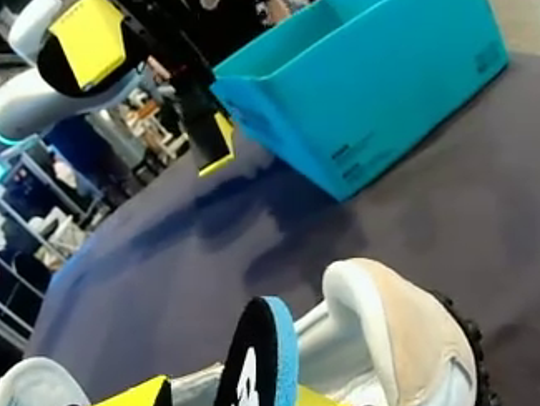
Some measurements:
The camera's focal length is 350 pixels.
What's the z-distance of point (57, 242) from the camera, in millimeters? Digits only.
3269
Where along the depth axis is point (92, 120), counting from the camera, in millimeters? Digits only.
2735
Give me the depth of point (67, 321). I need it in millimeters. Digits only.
533
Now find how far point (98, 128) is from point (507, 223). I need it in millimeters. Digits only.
3129
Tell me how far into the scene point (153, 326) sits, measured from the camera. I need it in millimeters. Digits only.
359
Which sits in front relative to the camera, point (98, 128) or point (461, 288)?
point (461, 288)
